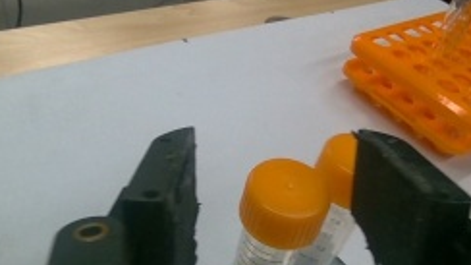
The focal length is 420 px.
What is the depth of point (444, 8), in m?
0.553
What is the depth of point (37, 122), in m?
0.284
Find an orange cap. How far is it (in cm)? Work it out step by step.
Location: (286, 198)
Endpoints: (246, 187), (322, 220)
Size in the image = √((322 − 246)² + (220 − 187)²) = 83 px
True size ≈ 1.9 cm
Depth = focal length × true size / size in the image = 420 × 1.9 / 83 = 9.6 cm
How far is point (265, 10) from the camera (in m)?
0.513
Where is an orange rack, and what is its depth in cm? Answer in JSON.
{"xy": [419, 84], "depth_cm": 31.3}
